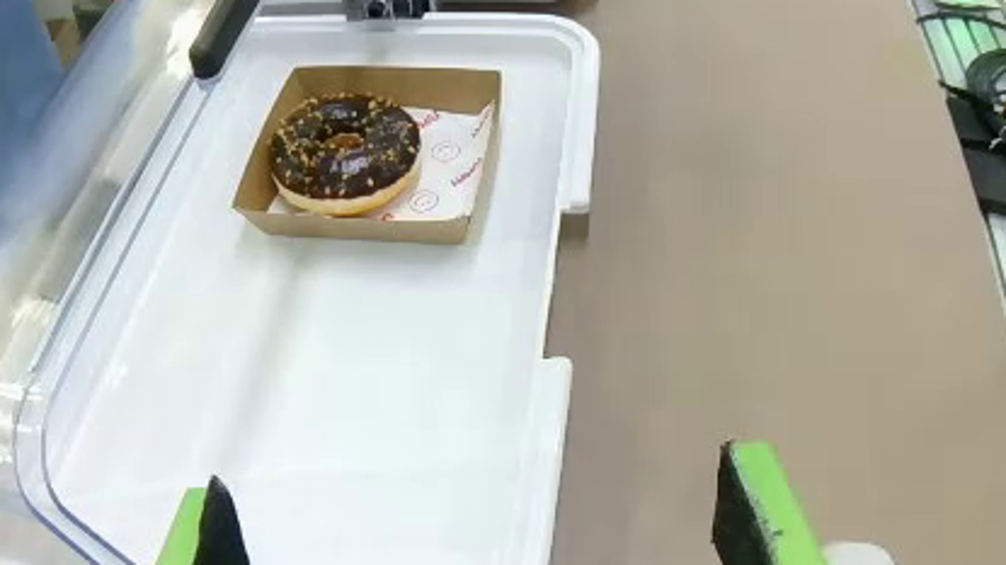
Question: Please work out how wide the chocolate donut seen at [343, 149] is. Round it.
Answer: Around 3 in across.

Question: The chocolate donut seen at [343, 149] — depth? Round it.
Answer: Looks like 21 in.

